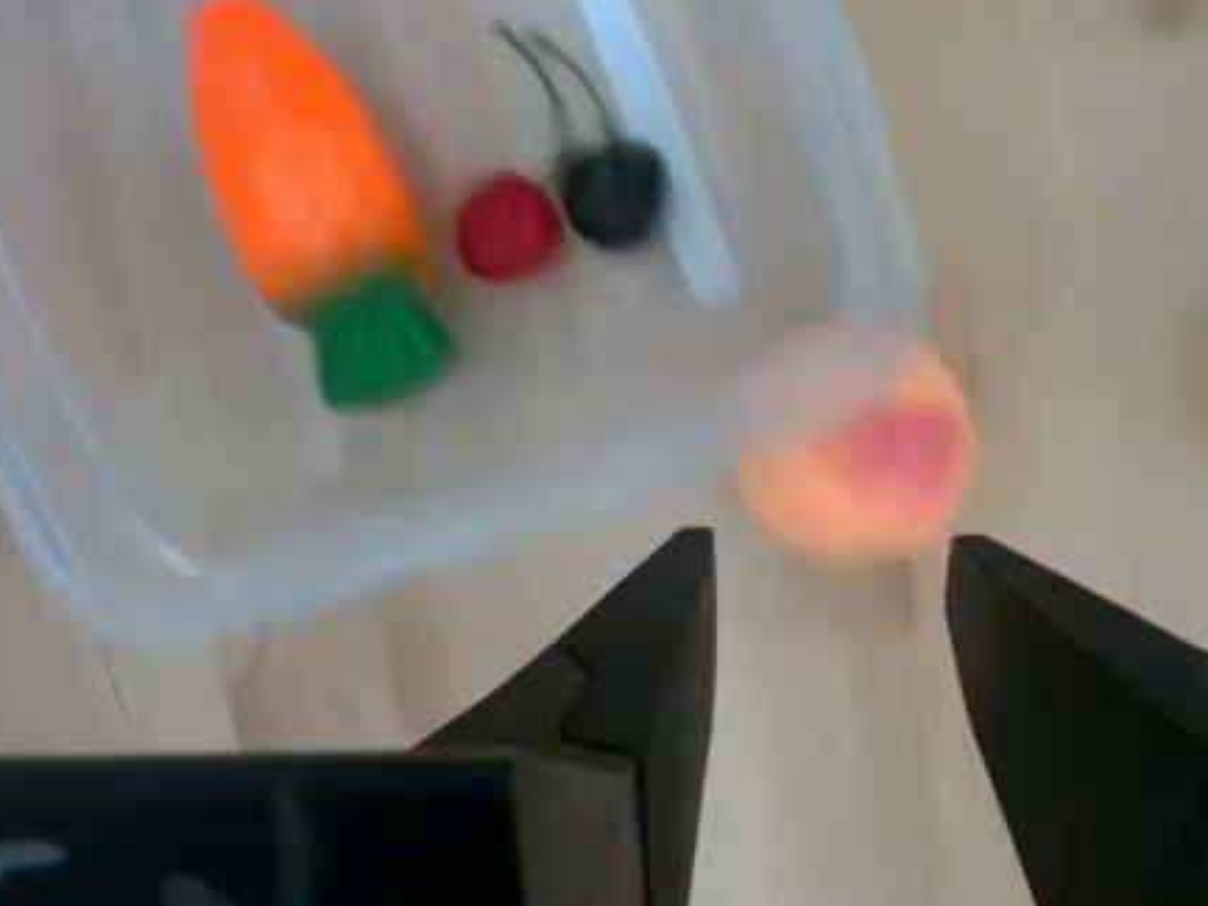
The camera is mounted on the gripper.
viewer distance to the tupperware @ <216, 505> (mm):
234
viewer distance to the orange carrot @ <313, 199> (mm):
180
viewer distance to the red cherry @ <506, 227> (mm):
196
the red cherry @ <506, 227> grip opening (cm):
2
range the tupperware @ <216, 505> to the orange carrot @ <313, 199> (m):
0.10
